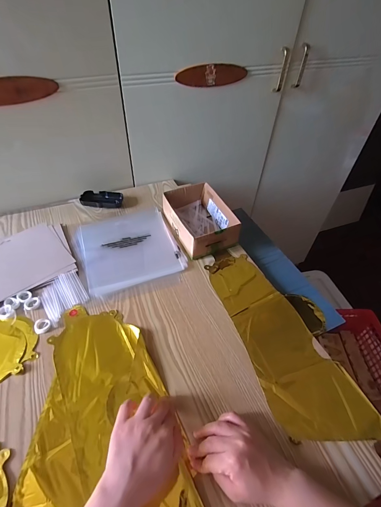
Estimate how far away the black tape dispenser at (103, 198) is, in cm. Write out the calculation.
Endpoints: (79, 198), (123, 201)
Actual size ≈ 11.8 cm
Size in pixels = √((123 − 79)² + (201 − 198)²) = 44 px
Focal length ≈ 270 px
Distance from the camera = focal length × actual size ÷ size in pixels = 270 × 11.8 ÷ 44 = 72.4 cm
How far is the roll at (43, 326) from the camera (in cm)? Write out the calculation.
Endpoints: (33, 326), (51, 326)
Actual size ≈ 3.2 cm
Size in pixels = 51 − 33 = 18 px
Distance from the camera = focal length × actual size ÷ size in pixels = 270 × 3.2 ÷ 18 = 48.0 cm
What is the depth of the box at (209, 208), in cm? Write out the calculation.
Endpoints: (182, 185), (221, 250)
Actual size ≈ 18.4 cm
Size in pixels = √((221 − 182)² + (250 − 185)²) = 76 px
Distance from the camera = focal length × actual size ÷ size in pixels = 270 × 18.4 ÷ 76 = 65.4 cm
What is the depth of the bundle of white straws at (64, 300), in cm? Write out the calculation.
Endpoints: (45, 312), (81, 282)
Actual size ≈ 9.2 cm
Size in pixels = √((81 − 45)² + (312 − 282)²) = 47 px
Distance from the camera = focal length × actual size ÷ size in pixels = 270 × 9.2 ÷ 47 = 52.9 cm
